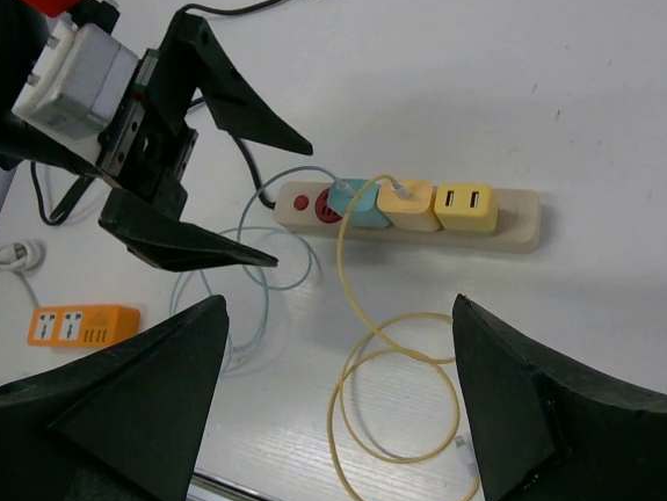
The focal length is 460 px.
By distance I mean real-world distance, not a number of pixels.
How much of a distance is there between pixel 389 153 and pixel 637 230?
23.0 centimetres

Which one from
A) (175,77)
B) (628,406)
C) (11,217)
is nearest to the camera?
(628,406)

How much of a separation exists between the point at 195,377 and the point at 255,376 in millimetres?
345

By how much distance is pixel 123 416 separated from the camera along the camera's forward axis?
0.283 feet

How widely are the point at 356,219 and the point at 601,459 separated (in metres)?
0.335

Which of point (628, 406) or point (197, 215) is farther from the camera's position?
point (197, 215)

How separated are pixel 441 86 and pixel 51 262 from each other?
0.582m

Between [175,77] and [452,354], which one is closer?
[175,77]

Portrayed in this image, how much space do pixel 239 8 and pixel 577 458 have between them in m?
0.688

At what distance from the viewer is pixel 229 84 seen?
0.297 metres

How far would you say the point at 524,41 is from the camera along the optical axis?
42.5cm

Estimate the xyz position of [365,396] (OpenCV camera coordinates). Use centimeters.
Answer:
(2.9, 12.7, 39.5)

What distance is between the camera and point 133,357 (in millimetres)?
95

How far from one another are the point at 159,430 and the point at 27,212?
2.537ft

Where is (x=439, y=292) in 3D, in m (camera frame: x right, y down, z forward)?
(0.092, 0.037, 0.392)

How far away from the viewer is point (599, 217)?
0.350 metres

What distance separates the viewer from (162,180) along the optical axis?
11.80 inches

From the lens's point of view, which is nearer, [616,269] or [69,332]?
[616,269]

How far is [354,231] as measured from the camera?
428mm

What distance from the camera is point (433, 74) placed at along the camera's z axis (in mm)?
461

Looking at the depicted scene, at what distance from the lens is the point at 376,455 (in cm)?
37.5

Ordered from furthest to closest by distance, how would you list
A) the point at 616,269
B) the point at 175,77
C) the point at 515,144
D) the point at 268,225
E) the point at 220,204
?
the point at 220,204, the point at 268,225, the point at 515,144, the point at 616,269, the point at 175,77

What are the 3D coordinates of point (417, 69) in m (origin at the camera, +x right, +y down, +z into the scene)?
(0.088, -0.190, 0.472)
